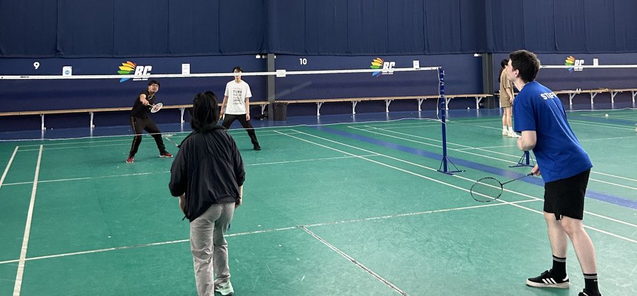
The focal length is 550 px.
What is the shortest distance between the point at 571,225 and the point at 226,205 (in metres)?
2.80

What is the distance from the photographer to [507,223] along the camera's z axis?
6.98 metres

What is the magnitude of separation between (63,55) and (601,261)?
21355mm

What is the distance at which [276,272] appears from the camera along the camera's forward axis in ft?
17.8

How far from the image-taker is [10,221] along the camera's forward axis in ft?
24.7

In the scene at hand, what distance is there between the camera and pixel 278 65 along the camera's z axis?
25.4 metres

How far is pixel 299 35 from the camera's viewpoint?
25688 mm

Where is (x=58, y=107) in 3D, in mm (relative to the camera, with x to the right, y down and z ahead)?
(-10277, -1614, 21969)

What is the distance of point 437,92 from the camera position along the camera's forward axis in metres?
28.5

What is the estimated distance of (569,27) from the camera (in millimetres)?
29922

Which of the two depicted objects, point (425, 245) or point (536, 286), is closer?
point (536, 286)

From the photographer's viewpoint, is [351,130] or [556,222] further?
[351,130]

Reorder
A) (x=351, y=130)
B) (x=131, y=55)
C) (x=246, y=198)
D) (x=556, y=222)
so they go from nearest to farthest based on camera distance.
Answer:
(x=556, y=222) < (x=246, y=198) < (x=351, y=130) < (x=131, y=55)

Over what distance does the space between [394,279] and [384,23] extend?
2352 centimetres

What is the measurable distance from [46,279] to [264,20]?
20.7 m

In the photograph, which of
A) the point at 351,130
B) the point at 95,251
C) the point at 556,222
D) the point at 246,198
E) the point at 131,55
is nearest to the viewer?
the point at 556,222

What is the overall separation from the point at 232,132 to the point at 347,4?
10046 mm

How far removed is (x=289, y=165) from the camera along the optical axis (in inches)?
473

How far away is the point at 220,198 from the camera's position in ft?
14.5

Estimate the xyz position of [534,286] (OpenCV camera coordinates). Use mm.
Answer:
(1911, 1227, 4902)

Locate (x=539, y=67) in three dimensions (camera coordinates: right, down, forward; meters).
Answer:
(1.90, -0.69, 4.77)

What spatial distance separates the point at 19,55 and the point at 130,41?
415cm

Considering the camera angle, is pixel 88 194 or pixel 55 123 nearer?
pixel 88 194
